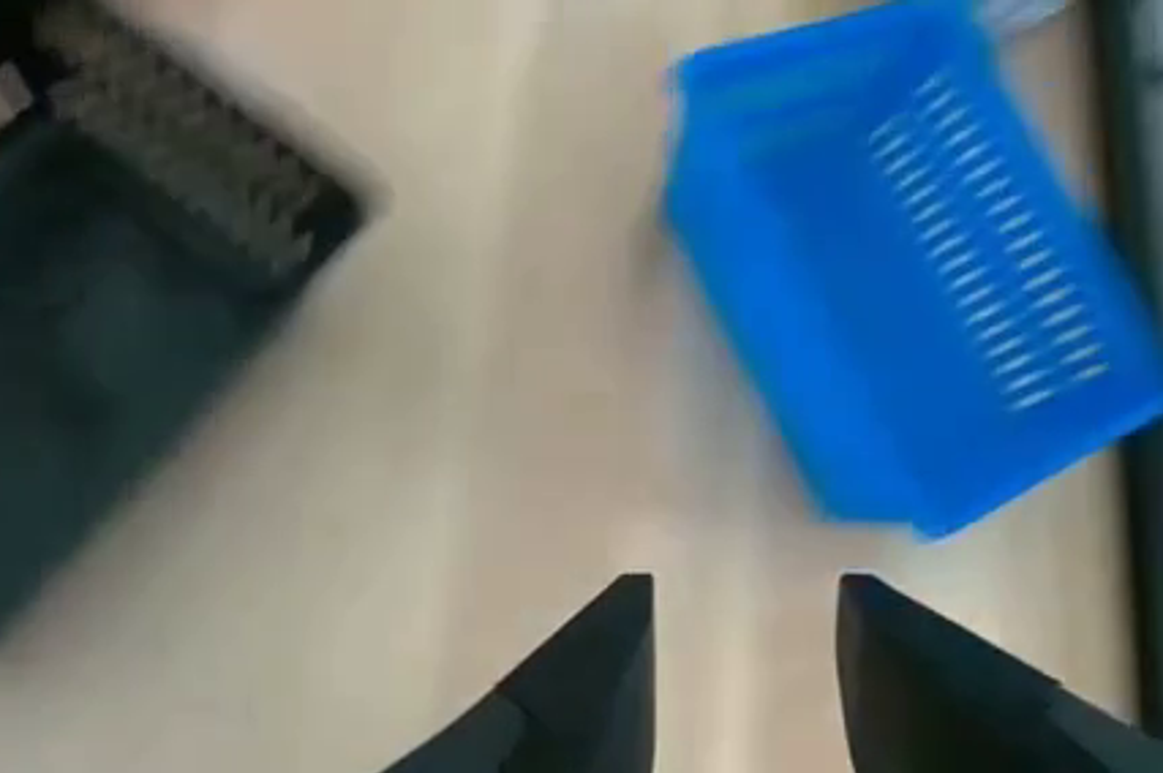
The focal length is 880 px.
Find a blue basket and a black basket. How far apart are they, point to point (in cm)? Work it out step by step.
Blue basket: at (924, 259), depth ≈ 32.0 cm
Black basket: at (1, 355), depth ≈ 21.7 cm
Difference in the image plane ≈ 26.7 cm
Depth difference = 32.0 − 21.7 = 10.3 cm
Straight-line distance = √(difference in the image plane² + depth difference²) = √(26.7² + 10.3²) = 28.6 cm
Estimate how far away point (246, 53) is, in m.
0.26
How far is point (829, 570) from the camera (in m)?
0.28
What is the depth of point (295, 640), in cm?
22.5
